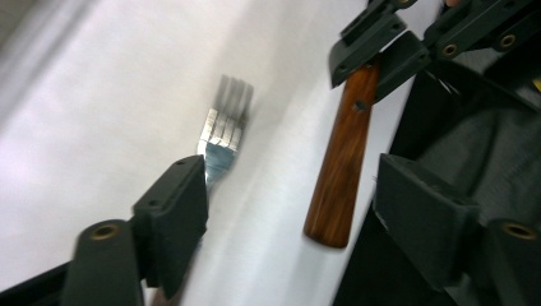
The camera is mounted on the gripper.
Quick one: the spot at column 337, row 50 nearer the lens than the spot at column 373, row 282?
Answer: Yes
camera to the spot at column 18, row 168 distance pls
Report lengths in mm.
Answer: 162 mm
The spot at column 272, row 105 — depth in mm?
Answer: 189 mm
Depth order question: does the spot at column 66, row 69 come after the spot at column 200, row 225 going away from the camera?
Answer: Yes
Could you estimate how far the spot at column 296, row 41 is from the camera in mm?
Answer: 201 mm
